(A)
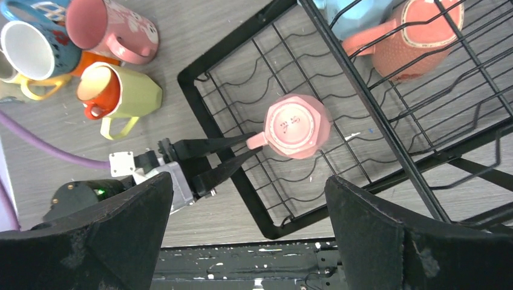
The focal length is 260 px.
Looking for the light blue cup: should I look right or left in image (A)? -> right
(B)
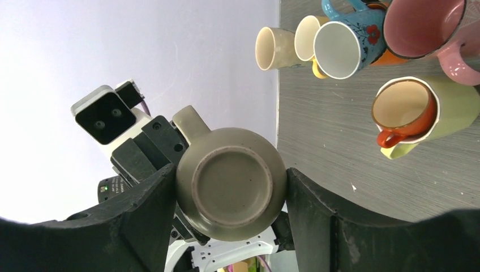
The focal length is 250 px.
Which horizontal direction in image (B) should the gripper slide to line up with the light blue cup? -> right
